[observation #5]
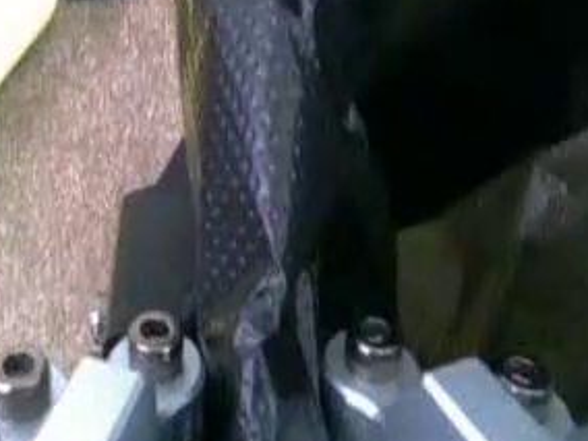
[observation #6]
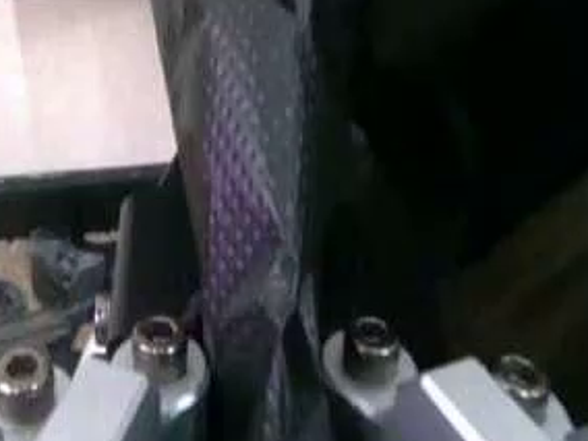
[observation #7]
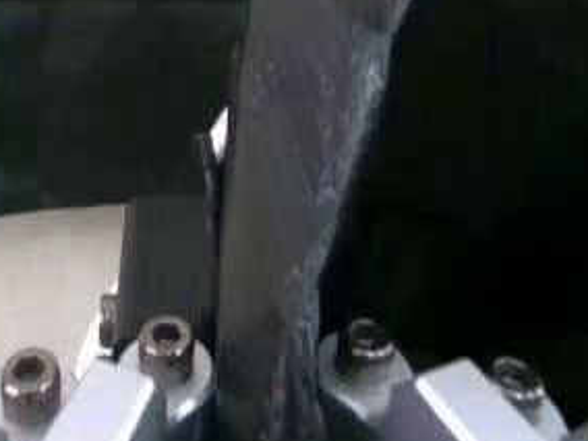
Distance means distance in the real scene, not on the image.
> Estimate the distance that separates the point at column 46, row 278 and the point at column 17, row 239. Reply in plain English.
3.8 cm
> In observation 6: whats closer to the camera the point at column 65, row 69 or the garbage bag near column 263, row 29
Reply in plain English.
The garbage bag near column 263, row 29 is in front.
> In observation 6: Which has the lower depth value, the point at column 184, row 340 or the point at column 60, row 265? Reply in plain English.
The point at column 184, row 340 is in front.
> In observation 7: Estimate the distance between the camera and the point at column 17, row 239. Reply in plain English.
Depth: 49.8 cm.
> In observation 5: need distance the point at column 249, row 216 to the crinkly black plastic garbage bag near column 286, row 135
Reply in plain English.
Best guess: 1.0 cm.
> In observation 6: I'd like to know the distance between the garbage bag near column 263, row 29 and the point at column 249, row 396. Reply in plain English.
Best guess: 3.8 cm.
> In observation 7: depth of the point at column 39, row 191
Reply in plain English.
Looks like 44.0 cm.
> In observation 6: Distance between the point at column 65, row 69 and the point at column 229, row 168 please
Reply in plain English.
The distance is about 38.8 cm.
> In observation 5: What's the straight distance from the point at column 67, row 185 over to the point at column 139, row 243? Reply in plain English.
Just about 22.7 cm.
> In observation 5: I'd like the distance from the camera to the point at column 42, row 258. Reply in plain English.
About 31.0 cm.
